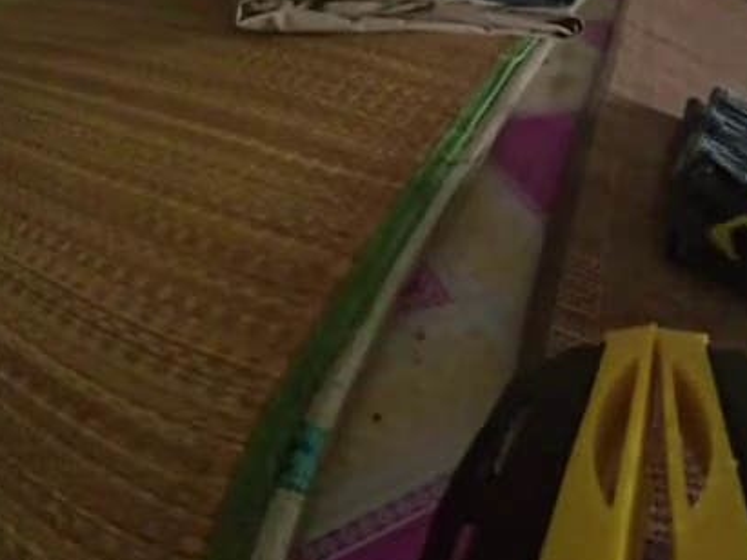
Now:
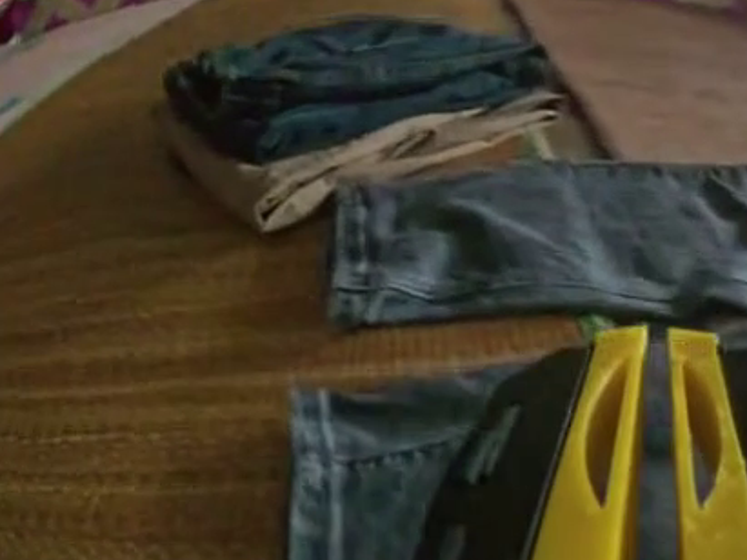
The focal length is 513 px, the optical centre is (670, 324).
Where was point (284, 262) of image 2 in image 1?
[249, 53]
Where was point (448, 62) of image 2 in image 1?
out of view
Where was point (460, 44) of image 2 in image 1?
out of view
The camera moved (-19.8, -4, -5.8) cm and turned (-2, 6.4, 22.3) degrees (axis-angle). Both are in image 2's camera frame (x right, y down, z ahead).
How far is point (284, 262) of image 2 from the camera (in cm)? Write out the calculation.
Match in image 1: (249, 53)
Lens distortion: too large to triangulate
Depth by eye ≈ 35.9 cm
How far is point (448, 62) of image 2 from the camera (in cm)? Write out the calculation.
Match in image 1: out of view, so can't triangulate
Depth by eye ≈ 53.0 cm
